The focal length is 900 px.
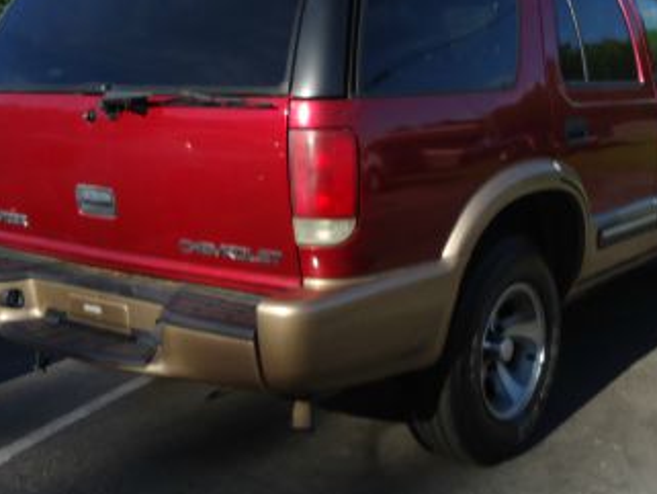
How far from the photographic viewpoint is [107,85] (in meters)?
3.12

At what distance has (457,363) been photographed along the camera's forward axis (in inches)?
125

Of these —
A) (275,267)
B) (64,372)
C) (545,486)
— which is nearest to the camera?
(275,267)

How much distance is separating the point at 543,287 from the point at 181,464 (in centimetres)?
156

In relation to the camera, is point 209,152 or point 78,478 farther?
point 78,478

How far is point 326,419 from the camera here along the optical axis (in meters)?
3.92

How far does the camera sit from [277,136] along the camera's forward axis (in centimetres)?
266

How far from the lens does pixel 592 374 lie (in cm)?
440

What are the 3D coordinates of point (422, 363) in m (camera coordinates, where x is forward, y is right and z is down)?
(2.97, 0.31, 0.38)

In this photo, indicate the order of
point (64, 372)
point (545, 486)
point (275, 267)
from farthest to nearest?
1. point (64, 372)
2. point (545, 486)
3. point (275, 267)

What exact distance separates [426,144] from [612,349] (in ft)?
7.79

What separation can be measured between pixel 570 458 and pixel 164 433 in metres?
1.63

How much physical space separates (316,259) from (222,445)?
1296 mm

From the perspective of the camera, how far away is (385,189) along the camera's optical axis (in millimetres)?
2739

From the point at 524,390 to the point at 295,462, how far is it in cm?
94

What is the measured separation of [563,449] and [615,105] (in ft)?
5.02

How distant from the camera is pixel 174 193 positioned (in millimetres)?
2944

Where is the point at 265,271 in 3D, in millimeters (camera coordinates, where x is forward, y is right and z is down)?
(2794, -191, 73)

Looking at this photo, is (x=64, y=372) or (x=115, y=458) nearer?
(x=115, y=458)

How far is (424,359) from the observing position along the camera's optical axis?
2.97 meters

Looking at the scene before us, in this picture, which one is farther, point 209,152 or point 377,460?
point 377,460

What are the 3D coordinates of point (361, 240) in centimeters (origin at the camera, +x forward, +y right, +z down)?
(270, 10, -2)

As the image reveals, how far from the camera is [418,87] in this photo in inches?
114
